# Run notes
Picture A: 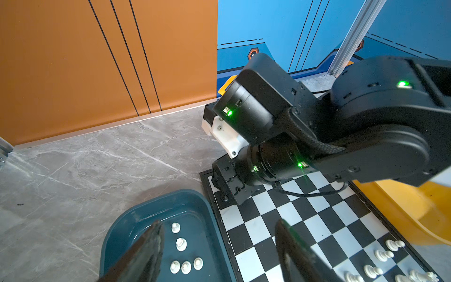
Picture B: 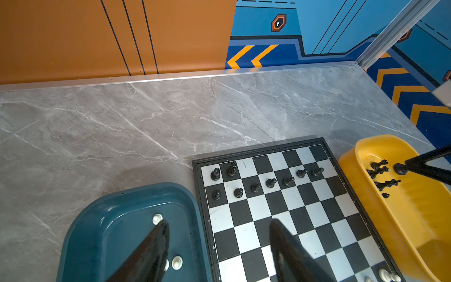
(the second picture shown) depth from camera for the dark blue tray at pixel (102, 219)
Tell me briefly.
Somewhere near 24.1 centimeters.

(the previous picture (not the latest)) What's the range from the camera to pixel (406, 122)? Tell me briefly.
9.3 centimeters from the camera.

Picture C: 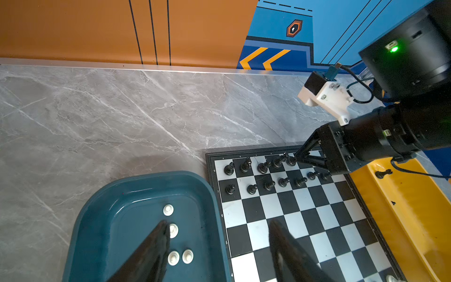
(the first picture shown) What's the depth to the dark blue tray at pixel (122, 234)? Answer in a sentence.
The dark blue tray at pixel (122, 234) sits about 26.2 centimeters away.

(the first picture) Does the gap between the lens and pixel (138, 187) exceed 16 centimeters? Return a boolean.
True

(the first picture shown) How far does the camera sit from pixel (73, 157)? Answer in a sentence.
Its depth is about 39.0 centimeters.

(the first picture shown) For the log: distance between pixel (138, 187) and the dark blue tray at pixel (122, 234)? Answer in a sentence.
That's roughly 10.2 centimeters.

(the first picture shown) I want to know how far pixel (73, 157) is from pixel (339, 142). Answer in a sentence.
I get 52.7 centimeters.

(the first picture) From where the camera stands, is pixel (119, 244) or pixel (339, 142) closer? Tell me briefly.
Going with pixel (339, 142).

